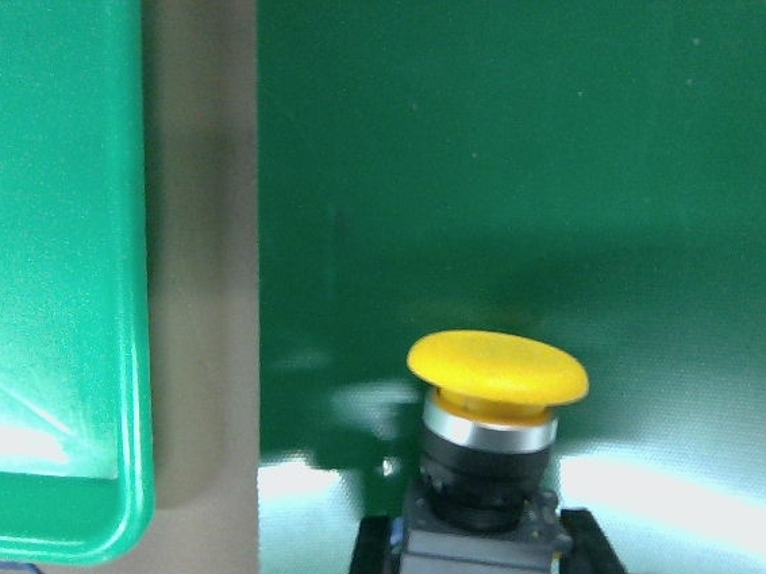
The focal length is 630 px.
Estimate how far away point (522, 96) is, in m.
0.15
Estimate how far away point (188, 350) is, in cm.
23.2
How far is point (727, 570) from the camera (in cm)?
16.8
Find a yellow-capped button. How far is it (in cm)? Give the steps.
Pixel: (493, 374)
Edges: (408, 364), (588, 386)
Size in pixels = √((588 − 408)² + (386 − 364)²) = 181 px
Actual size ≈ 4.0 cm
Distance = focal length × actual size ÷ size in pixels = 630 × 4.0 ÷ 181 = 13.9 cm
